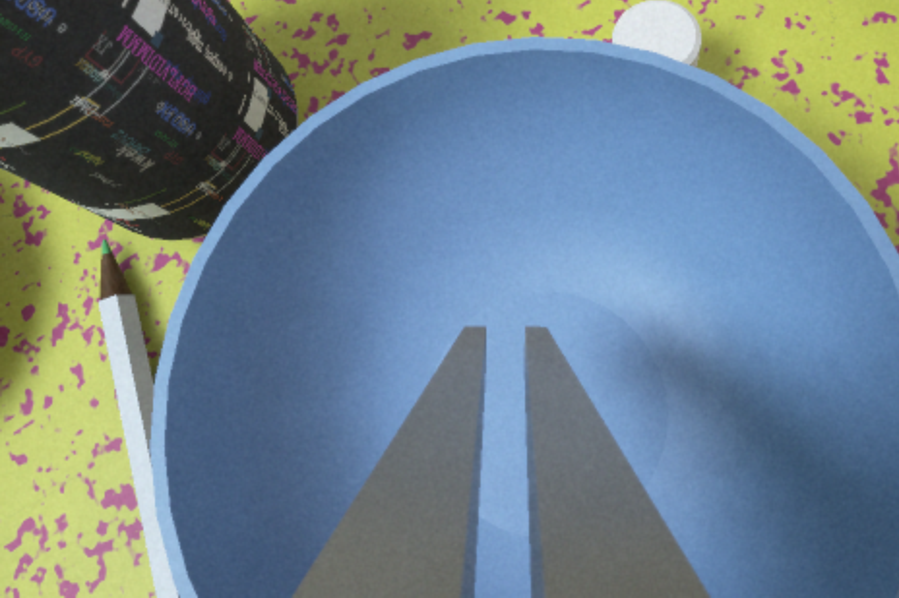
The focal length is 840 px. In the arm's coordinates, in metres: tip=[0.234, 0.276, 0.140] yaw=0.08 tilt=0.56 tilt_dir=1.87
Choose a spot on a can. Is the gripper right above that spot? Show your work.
Can: at (123, 57)
Spot straight below the gripper: (532, 373)
Gap right in the picture ~ -0.073 m
Gap up in the picture ~ 0.053 m
Picture right, in the arm's axes = (cos(yaw), sin(yaw)) = (cos(0.08), sin(0.08)) = (0.997, 0.080)
Picture up, in the arm's axes = (-sin(yaw), cos(yaw)) = (-0.080, 0.997)
Move = gap right * picture right + gap up * picture up = -0.073 * (0.997, 0.080) + 0.053 * (-0.080, 0.997) = (-0.077, 0.047) m
New position = tip + move = (0.234, 0.276) + (-0.077, 0.047) = (0.157, 0.323) m
Length of the move = sqrt((-0.077)**2 + 0.047**2) = 0.090 m
Lined up (within 0.02 m)? 0.090 >= 0.02, so no
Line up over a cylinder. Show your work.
Cylinder: at (661, 29)
Spot straight below the gripper: (532, 373)
Gap right in the picture ~ 0.034 m
Gap up in the picture ~ 0.082 m
Picture right, in the arm's axes = (cos(yaw), sin(yaw)) = (cos(0.08), sin(0.08)) = (0.997, 0.080)
Picture up, in the arm's axes = (-sin(yaw), cos(yaw)) = (-0.080, 0.997)
Move = gap right * picture right + gap up * picture up = 0.034 * (0.997, 0.080) + 0.082 * (-0.080, 0.997) = (0.027, 0.084) m
New position = tip + move = (0.234, 0.276) + (0.027, 0.084) = (0.261, 0.360) m
Length of the move = sqrt(0.027**2 + 0.084**2) = 0.088 m
Lined up before the move (within 0.02 m)? 0.088 >= 0.02, so no
